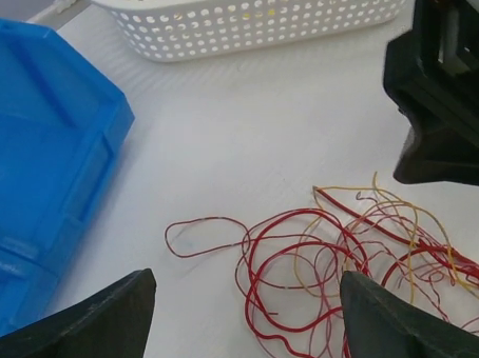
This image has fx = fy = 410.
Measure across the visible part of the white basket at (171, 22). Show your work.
Real size: about 26.5 cm
Opposite edges: (115, 18), (391, 18)
Size in the image = 391 - 115 = 276 px
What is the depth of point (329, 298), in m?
0.318
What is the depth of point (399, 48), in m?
0.139
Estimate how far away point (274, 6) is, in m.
0.355
